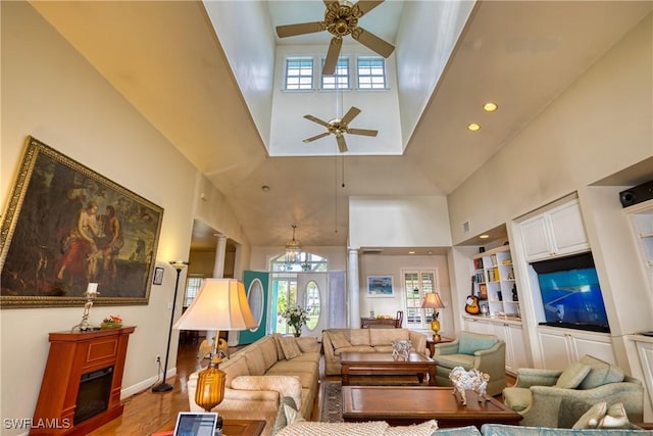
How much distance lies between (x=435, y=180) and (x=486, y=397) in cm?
473

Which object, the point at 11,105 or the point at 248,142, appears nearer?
the point at 11,105

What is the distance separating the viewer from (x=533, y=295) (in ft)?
14.4

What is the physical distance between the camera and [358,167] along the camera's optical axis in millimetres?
6461

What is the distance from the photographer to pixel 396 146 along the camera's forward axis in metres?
6.12

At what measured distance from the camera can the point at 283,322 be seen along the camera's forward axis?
9.22 m

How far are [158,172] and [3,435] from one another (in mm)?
3289

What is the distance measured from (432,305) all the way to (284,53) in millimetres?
6404

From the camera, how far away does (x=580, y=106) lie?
3.38 metres

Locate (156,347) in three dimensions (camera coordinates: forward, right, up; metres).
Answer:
(4.57, -2.61, -1.99)

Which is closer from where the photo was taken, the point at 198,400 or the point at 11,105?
the point at 198,400

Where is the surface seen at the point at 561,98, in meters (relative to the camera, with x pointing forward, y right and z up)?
(3.64, 2.88, 1.46)

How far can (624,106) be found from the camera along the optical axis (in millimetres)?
2861

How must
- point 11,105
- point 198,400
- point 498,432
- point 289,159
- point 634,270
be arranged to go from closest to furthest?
point 498,432 < point 198,400 < point 11,105 < point 634,270 < point 289,159

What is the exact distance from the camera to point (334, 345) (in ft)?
17.7

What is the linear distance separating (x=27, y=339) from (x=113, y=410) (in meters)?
1.23

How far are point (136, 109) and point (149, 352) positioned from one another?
3482mm

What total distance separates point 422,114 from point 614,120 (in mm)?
2351

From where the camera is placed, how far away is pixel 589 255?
3453mm

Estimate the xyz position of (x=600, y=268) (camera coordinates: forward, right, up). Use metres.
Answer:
(3.15, 2.90, -0.53)

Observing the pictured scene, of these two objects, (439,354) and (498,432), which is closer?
(498,432)

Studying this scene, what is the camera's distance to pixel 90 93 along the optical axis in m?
3.33

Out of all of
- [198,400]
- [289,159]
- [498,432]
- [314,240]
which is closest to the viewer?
[498,432]
